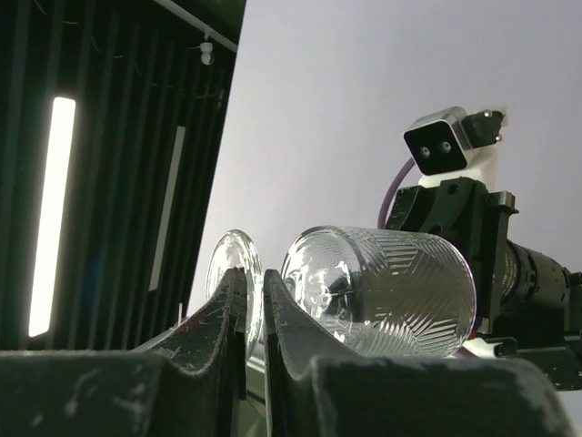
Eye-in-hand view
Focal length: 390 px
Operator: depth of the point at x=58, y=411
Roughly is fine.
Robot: ~3 cm
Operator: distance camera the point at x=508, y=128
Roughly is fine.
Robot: ~73 cm
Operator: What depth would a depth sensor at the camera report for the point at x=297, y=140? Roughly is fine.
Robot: ~87 cm
